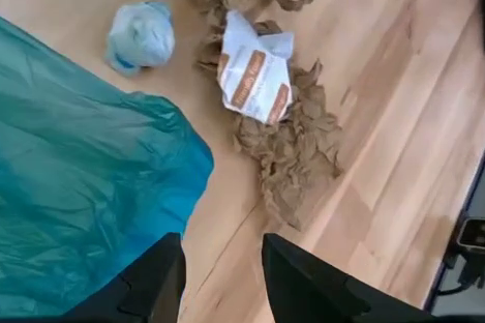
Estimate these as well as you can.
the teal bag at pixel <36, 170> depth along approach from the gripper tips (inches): 2.5
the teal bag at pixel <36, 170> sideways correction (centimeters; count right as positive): -8.9
